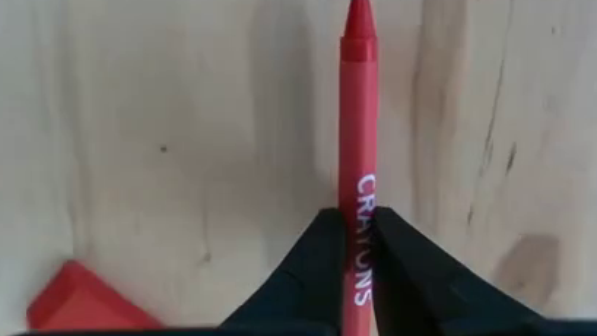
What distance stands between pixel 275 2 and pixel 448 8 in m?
0.04

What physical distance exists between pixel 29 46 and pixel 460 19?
3.61 inches

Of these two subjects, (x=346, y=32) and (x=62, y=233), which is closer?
(x=346, y=32)

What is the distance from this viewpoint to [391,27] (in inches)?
3.88

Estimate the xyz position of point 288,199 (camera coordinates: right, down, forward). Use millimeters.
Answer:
(-2, 7, 111)

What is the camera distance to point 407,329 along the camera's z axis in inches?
2.77

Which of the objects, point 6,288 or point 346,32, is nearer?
point 346,32

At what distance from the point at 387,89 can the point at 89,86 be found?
6.5 centimetres

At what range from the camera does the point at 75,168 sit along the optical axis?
0.11 meters

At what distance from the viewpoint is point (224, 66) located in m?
0.10

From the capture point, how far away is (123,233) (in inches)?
4.47

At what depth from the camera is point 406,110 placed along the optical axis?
10.4 cm

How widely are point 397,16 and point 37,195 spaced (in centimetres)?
9.1

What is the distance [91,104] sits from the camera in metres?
0.10

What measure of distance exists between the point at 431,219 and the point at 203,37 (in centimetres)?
6.6

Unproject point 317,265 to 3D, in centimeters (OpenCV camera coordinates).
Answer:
(0.3, 1.6, 7.8)

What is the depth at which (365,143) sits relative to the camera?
94 mm

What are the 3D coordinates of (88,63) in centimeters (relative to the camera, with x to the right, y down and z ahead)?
(-4.5, -2.2, 10.2)

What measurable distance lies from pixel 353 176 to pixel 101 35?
6.1 centimetres

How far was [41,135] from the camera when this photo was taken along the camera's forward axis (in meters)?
0.11
